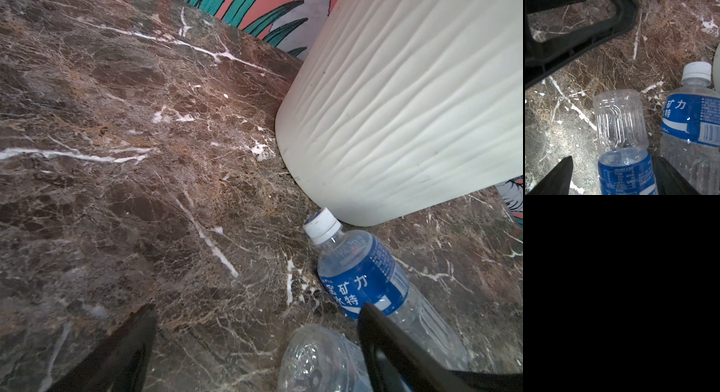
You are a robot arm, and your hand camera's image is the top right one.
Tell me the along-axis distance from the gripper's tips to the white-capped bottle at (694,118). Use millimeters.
Something like 29 mm.
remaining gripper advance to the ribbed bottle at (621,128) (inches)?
I'd say 1.3 in.
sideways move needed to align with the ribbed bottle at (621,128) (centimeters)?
1.1 cm right, more or less.
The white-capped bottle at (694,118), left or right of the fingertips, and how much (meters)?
Close to 0.085 m right.
